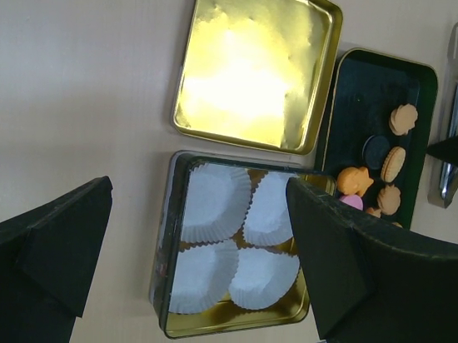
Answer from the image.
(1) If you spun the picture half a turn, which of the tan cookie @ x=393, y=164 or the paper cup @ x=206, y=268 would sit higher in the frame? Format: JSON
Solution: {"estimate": "the paper cup"}
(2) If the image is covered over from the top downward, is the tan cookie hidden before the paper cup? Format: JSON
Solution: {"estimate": "yes"}
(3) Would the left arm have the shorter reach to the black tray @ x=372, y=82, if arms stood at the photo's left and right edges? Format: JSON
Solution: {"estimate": "no"}
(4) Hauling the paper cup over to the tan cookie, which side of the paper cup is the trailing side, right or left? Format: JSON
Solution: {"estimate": "left"}
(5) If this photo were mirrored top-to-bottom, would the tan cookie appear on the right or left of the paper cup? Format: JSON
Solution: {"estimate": "right"}
